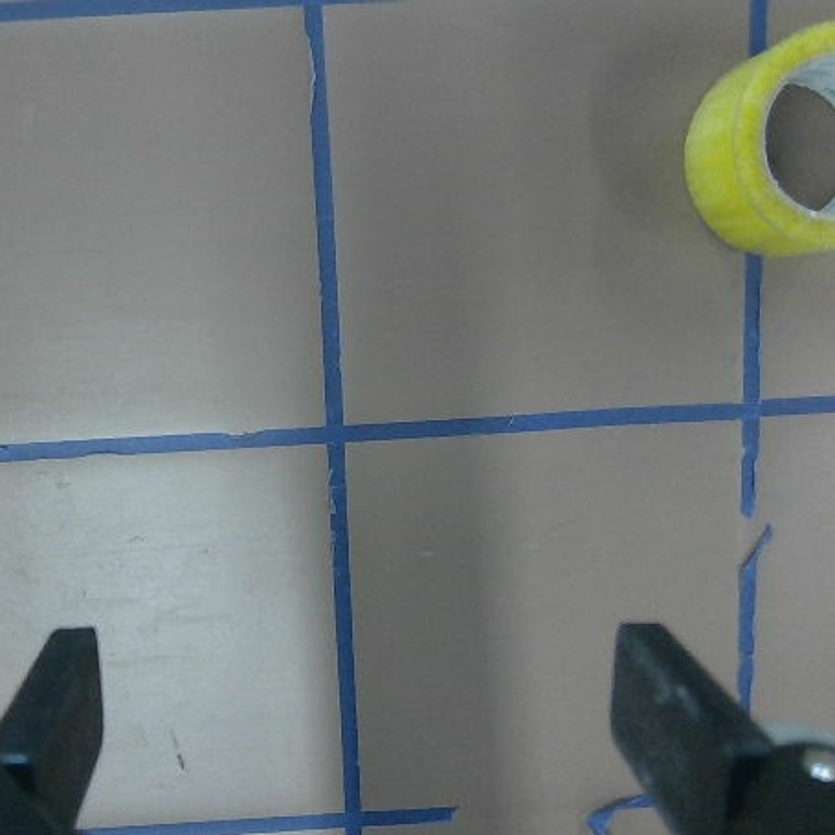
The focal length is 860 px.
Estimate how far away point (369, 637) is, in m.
0.506
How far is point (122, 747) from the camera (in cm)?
51.2
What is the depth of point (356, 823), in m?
0.521
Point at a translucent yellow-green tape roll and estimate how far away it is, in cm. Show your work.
Pixel: (738, 193)
Edge pixels: (775, 46), (775, 254)
Size in pixels = 254 - 46 = 208 px
Real size ≈ 10.2 cm
Distance from the camera = focal length · real size / size in pixels = 860 · 10.2 / 208 = 42.2 cm
